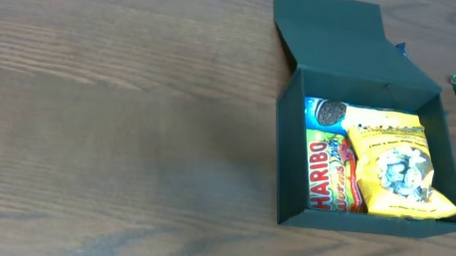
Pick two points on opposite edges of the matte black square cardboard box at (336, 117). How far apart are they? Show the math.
Physical size ≈ 21.5 cm
Endpoints: (277, 118), (444, 116)
Apparent size = sqrt((444 - 277)^2 + (118 - 116)^2) = 167 px
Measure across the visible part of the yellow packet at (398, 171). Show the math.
Physical size ≈ 9.3 cm
Endpoints: (360, 186), (430, 159)
Apparent size = sqrt((430 - 360)^2 + (186 - 159)^2) = 75 px
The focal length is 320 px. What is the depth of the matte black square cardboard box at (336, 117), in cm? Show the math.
Distance = focal length * physical size / apparent size = 320 * 21.5 / 167 = 41.2 cm
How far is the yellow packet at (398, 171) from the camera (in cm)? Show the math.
Distance = focal length * physical size / apparent size = 320 * 9.3 / 75 = 39.7 cm
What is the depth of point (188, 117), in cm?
43.6
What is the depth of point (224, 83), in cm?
46.4
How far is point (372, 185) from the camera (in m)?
0.385
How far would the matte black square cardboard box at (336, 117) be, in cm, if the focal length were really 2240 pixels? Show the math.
Distance = focal length * physical size / apparent size = 2240 * 21.5 / 167 = 288.4 cm
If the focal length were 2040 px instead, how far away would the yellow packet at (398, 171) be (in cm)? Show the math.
Distance = focal length * physical size / apparent size = 2040 * 9.3 / 75 = 253.0 cm
